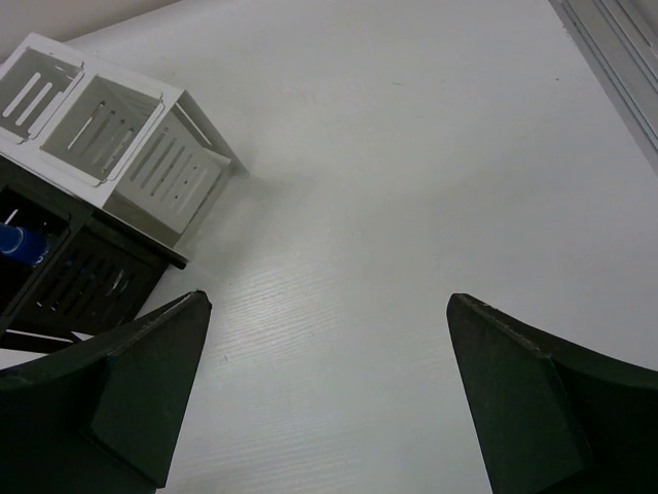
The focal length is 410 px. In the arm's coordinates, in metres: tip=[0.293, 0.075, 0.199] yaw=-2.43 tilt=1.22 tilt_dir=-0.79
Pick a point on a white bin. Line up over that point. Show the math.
White bin: at (140, 165)
Going straight down, the gripper lands at: (376, 354)
Offset right in the picture ≈ -0.155 m
Offset up in the picture ≈ 0.127 m
Picture right, in the arm's axes = (cos(yaw), sin(yaw)) = (cos(-2.43), sin(-2.43)) = (-0.757, -0.653)
Picture up, in the arm's axes = (-sin(yaw), cos(yaw)) = (0.653, -0.757)
Move = offset right * picture right + offset up * picture up = -0.155 * (-0.757, -0.653) + 0.127 * (0.653, -0.757) = (0.200, 0.005) m
Target = tip + move = (0.293, 0.075) + (0.200, 0.005) = (0.493, 0.080) m
Distance to move = sqrt(0.200^2 + 0.005^2) = 0.200 m
Lined up before moving (within 0.02 m)? 0.200 >= 0.02, so no
